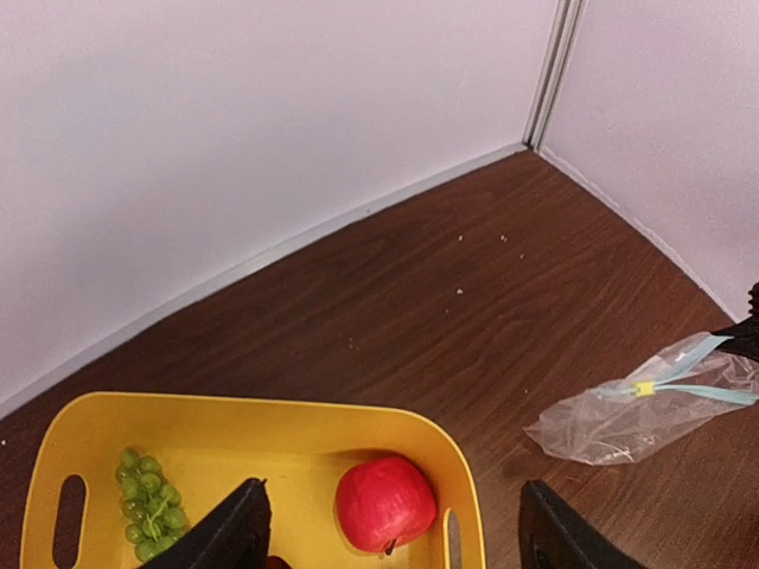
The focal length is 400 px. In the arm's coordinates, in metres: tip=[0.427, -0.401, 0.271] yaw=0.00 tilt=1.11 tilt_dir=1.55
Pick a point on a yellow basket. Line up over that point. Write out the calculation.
Yellow basket: pixel (211, 443)
Where the gripper would land: (381, 546)
Gap right in the image ~ -0.147 m
Gap up in the image ~ 0.076 m
Image right, in the arm's axes = (cos(yaw), sin(yaw)) = (cos(0.00), sin(0.00)) = (1.000, 0.000)
Image up, in the arm's axes = (-sin(yaw), cos(yaw)) = (0.000, 1.000)
Move = gap right * image right + gap up * image up = -0.147 * (1.000, 0.000) + 0.076 * (0.000, 1.000) = (-0.147, 0.076) m
New position = tip + move = (0.427, -0.401) + (-0.147, 0.076) = (0.280, -0.325) m
Distance to move = sqrt((-0.147)**2 + 0.076**2) = 0.165 m
Already lined up (within 0.02 m)? 0.165 >= 0.02, so no
